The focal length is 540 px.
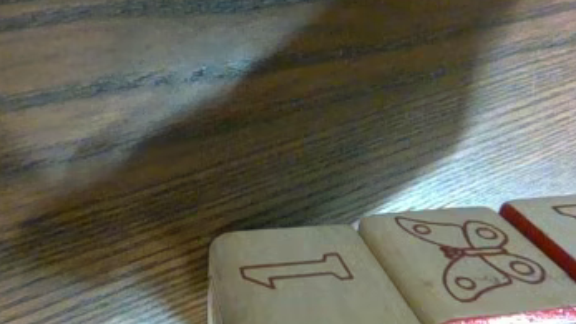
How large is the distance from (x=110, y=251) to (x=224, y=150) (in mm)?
28

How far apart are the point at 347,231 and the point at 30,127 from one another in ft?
0.207

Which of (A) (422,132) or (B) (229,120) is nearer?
(B) (229,120)

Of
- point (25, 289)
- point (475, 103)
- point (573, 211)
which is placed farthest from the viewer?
point (475, 103)

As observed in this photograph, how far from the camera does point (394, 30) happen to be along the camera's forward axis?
0.115m

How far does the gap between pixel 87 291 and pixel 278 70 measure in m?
0.053

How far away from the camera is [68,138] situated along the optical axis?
7.9cm

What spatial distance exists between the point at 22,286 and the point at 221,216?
3.9 cm

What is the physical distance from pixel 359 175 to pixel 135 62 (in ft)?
0.206

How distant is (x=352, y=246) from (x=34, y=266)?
57mm

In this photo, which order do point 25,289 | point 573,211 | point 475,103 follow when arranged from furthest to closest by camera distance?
point 475,103, point 573,211, point 25,289

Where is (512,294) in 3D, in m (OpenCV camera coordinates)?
(0.036, 0.022, 0.093)

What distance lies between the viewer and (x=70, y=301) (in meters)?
0.090

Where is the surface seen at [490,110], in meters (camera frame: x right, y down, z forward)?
(0.051, -0.013, 0.149)

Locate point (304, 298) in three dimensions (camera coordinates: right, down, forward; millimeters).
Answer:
(2, 22, 89)

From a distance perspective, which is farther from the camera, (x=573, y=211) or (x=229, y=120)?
(x=573, y=211)

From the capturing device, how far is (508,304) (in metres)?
0.090

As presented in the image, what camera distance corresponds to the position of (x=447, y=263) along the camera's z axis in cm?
9.9

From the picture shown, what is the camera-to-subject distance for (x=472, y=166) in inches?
6.08

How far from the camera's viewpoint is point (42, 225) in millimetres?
81

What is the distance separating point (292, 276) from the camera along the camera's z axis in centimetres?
9.4

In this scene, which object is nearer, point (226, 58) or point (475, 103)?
point (226, 58)

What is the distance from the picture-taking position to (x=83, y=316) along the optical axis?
93mm
